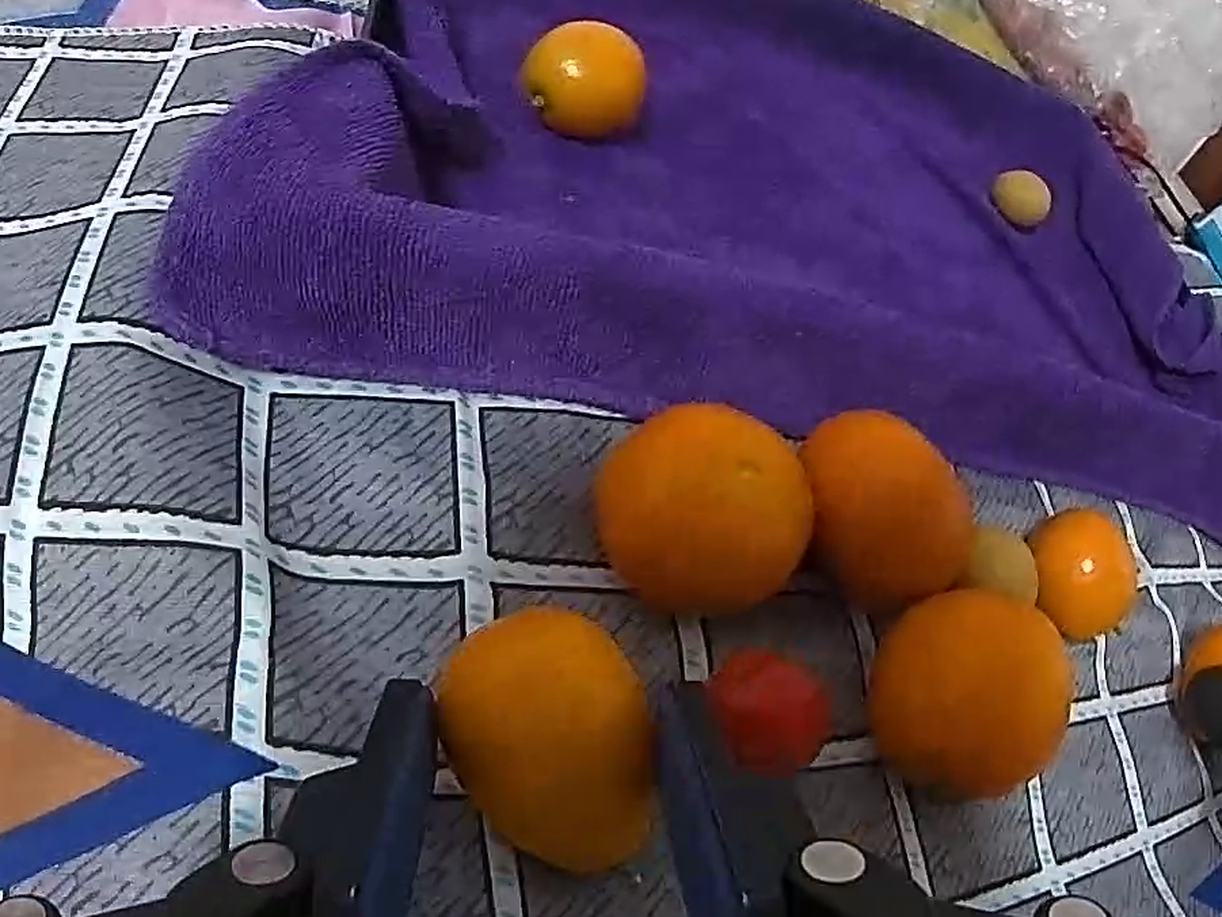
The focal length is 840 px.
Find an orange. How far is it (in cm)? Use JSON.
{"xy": [704, 509], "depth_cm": 14.1}
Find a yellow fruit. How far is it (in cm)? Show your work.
Pixel: (545, 729)
Opposite edges: (463, 789), (646, 697)
Span in pixels = sqrt((646 - 463)**2 + (789 - 697)**2) = 205 px
Actual span ~ 2.9 cm
Depth = focal length * actual span / span in pixels = 840 * 2.9 / 205 = 11.9 cm
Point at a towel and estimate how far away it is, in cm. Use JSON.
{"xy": [795, 246], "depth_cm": 22.7}
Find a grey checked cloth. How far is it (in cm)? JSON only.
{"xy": [236, 545], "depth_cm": 13.4}
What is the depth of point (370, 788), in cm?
8.6
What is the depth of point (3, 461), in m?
0.125
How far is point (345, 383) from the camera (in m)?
0.162
